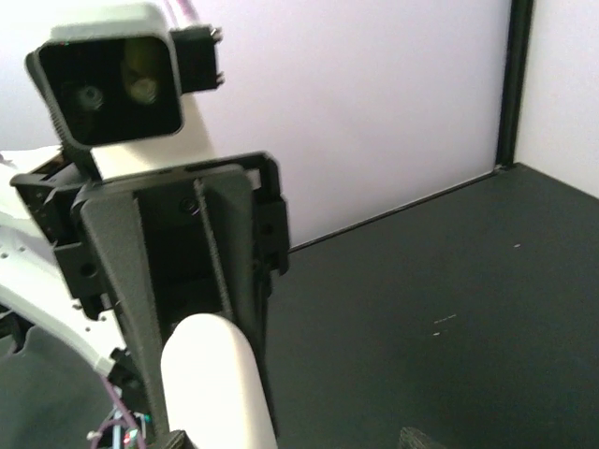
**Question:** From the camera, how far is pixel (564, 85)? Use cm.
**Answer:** Approx. 72.6 cm.

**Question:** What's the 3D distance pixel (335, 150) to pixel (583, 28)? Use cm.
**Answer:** Approx. 43.7 cm.

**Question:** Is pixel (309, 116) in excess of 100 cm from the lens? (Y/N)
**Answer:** N.

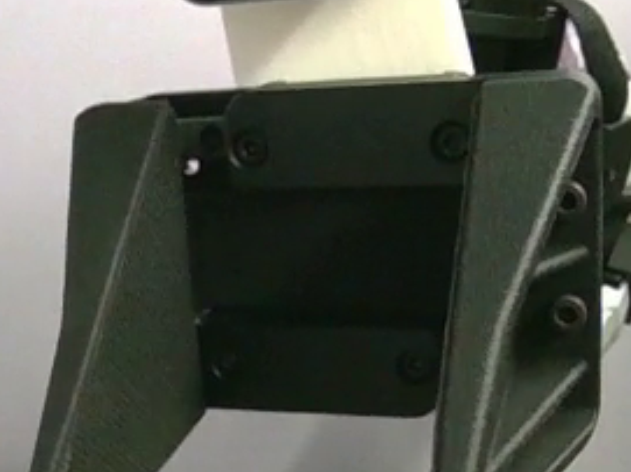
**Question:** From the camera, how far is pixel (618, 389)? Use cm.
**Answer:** Approx. 80.7 cm.

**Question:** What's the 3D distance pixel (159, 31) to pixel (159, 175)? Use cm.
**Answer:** Approx. 56.7 cm.

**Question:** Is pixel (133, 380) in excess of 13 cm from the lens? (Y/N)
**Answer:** Y.

